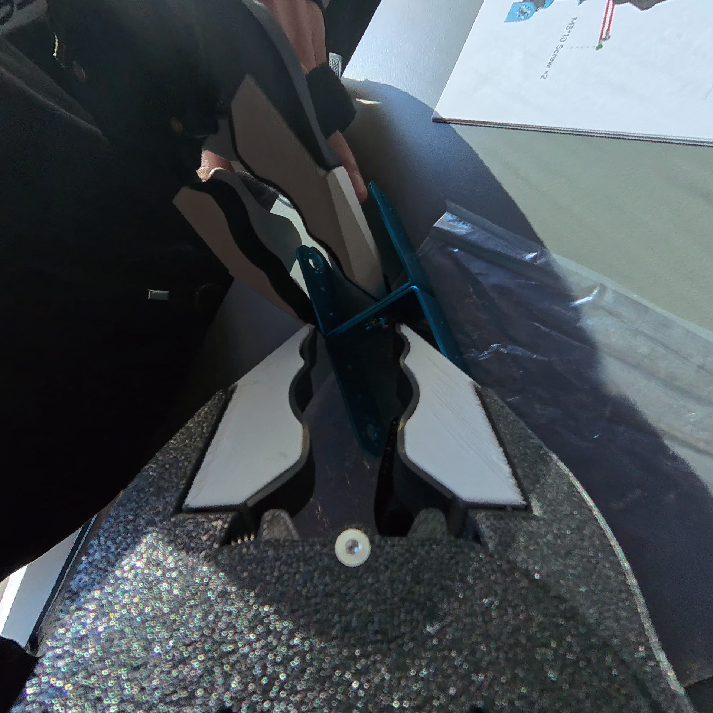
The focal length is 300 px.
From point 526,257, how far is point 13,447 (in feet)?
1.047

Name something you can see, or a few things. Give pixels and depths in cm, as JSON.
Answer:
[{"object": "sheet", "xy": [578, 77], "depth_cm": 12.0}, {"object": "bracket", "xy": [358, 370], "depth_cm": 16.7}, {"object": "bag", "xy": [540, 328], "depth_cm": 12.4}]

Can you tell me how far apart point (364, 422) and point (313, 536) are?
0.091m

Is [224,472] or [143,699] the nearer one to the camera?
[143,699]

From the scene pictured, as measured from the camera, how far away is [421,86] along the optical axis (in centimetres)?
16.0

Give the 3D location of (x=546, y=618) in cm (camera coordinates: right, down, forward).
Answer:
(2.8, 3.8, 4.3)

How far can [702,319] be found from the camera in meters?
0.098

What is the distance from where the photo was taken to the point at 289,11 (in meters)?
0.127

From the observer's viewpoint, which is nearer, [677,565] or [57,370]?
[677,565]

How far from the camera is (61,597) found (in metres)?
2.859

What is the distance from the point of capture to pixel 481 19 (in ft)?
0.469

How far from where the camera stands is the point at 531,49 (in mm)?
130

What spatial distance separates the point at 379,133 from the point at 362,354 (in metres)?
0.128

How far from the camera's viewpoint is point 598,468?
0.112 metres

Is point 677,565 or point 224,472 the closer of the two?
point 224,472

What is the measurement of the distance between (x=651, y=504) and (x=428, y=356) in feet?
0.300

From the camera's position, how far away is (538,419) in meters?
0.123

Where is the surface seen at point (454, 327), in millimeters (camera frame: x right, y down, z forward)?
(47, -14, 144)
